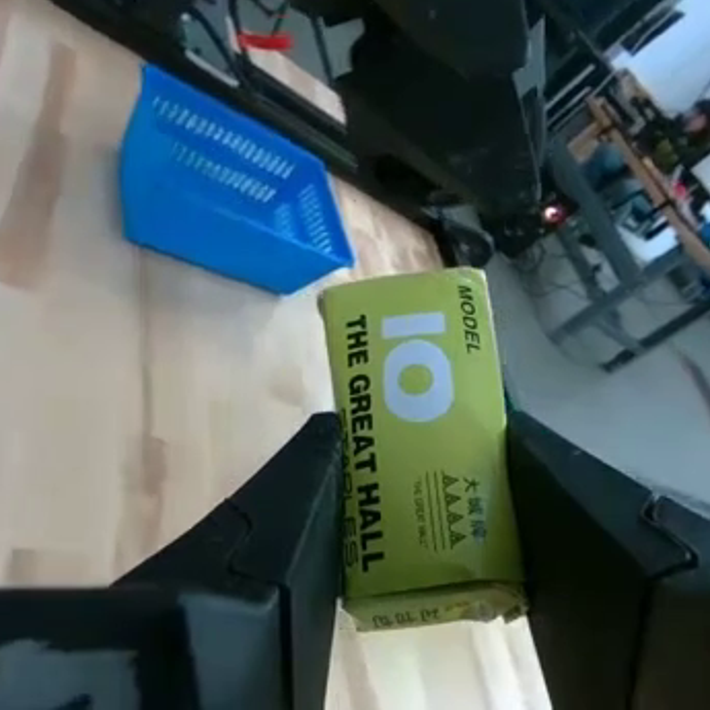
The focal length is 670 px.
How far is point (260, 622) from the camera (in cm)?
5.3
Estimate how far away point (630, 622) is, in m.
0.069
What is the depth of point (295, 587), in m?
0.065
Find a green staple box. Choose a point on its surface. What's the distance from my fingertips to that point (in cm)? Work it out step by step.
Where the fingertips would meet: at (433, 454), depth ≈ 10.9 cm
Green staple box: at (429, 538), depth ≈ 9.3 cm
Forward = object depth − fingertip depth = 9.3 − 10.9 = -1.6 cm
Right of the fingertips ≈ -0.2 cm
Down from the fingertips ≈ 0.9 cm
Distance = √(forward² + right² + down²) = √((-1.6)² + (-0.2)² + 0.9²) = 1.8 cm
